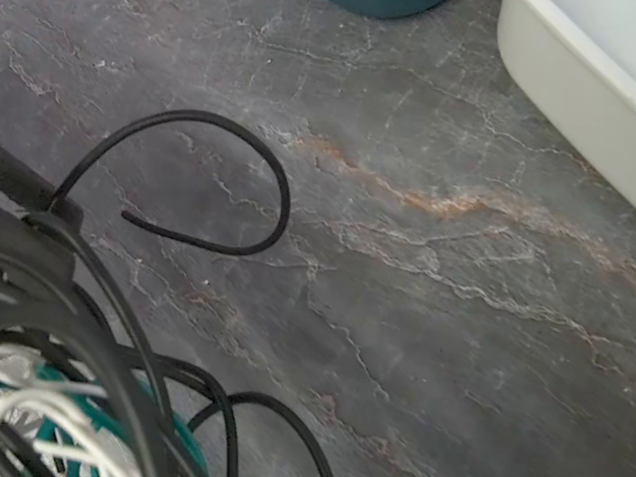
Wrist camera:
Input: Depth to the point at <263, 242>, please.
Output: Approx. 27.7 centimeters
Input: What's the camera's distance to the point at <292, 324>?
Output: Approx. 26.5 centimeters
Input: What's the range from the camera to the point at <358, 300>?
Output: Approx. 26.8 centimeters
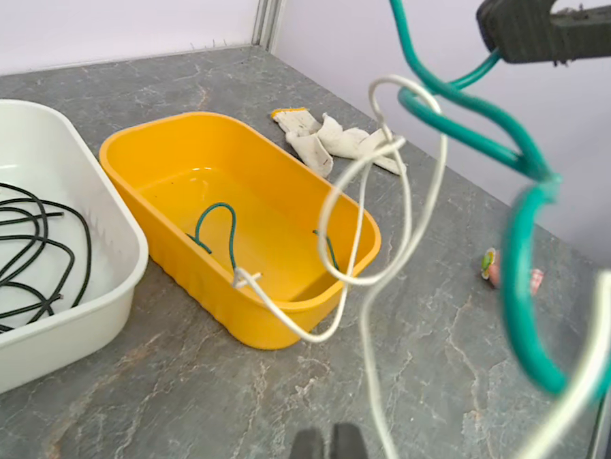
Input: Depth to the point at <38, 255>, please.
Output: Approx. 37.8 centimeters
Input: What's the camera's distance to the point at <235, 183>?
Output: Approx. 51.4 centimeters
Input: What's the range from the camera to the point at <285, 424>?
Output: Approx. 33.7 centimeters
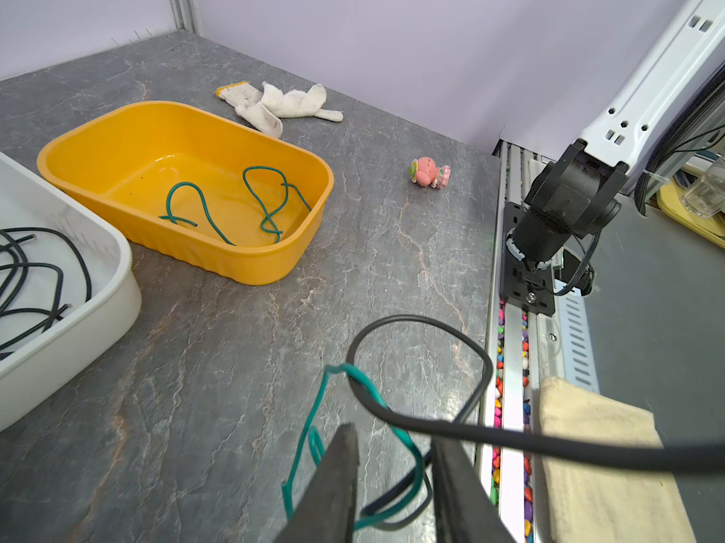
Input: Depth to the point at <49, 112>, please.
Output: Approx. 43.3 centimeters
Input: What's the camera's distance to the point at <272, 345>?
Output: Approx. 29.1 centimeters
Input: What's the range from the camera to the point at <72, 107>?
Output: Approx. 44.8 centimeters
